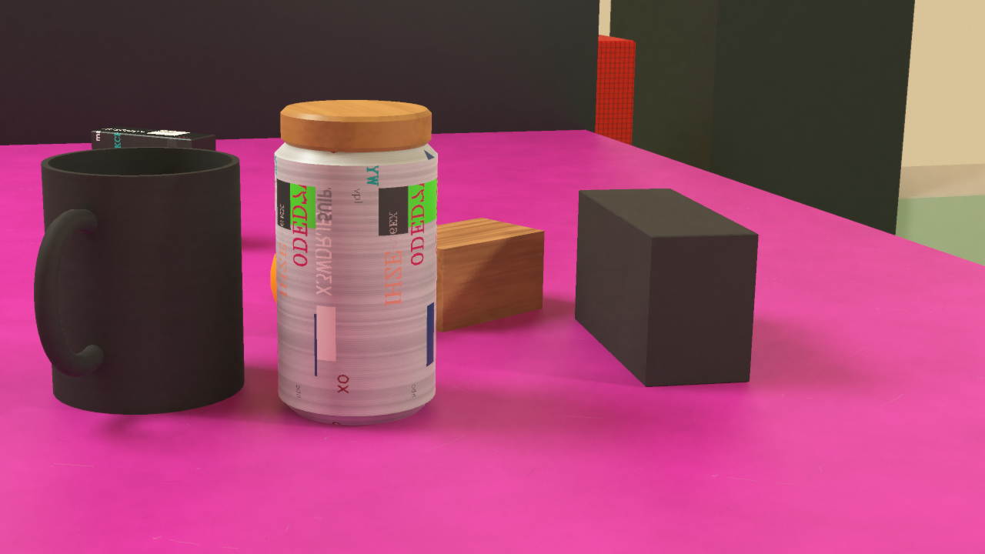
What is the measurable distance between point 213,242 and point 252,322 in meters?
0.160

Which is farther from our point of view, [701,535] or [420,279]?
[420,279]

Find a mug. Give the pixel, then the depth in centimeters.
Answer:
(141, 278), 63.4 centimeters

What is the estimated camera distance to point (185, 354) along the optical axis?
65.0 cm

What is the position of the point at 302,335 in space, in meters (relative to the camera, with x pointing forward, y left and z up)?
(0.631, 0.083, -0.025)

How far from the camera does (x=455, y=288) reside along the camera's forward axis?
792mm

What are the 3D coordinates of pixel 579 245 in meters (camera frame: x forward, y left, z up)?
(0.808, -0.048, 0.017)

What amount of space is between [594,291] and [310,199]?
0.216 metres

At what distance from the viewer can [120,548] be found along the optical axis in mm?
508

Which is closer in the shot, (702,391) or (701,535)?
(701,535)

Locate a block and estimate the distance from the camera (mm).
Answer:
(666, 285), 691 mm

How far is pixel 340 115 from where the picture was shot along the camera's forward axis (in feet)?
2.008

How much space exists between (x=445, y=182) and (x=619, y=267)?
545mm

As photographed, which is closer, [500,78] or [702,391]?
[702,391]

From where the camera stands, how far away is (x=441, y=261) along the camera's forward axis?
2.569 feet

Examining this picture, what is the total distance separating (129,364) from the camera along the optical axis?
64.2 centimetres

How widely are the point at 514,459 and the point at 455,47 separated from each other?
1010 millimetres

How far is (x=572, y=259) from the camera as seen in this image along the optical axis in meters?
0.975

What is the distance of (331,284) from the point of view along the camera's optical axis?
620mm
